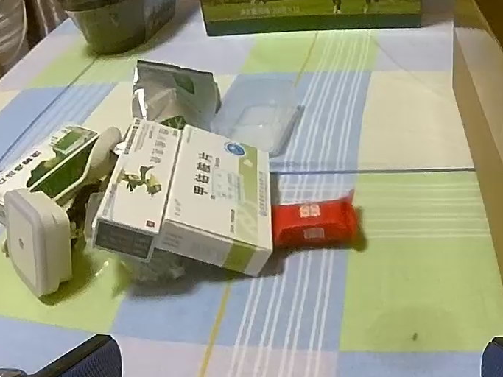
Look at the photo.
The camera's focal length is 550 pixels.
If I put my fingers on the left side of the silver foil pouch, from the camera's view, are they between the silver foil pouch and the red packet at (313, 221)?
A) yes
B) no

B

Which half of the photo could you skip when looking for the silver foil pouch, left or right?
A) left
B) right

B

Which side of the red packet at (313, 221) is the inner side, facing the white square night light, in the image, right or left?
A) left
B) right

A

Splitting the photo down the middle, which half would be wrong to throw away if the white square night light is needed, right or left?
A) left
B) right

A

